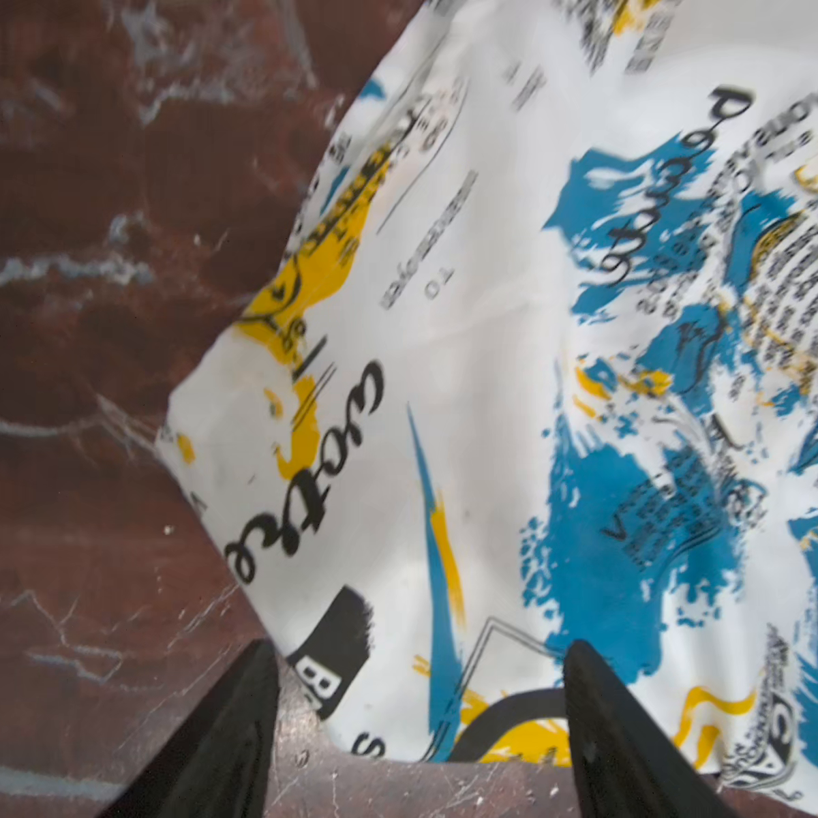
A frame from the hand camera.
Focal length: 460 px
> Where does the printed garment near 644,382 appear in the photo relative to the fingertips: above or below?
above
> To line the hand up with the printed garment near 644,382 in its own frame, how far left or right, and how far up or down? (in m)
right: 0.076 m, up: 0.025 m
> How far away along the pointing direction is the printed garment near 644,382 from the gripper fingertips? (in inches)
about 3.2 in
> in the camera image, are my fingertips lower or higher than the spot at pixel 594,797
higher
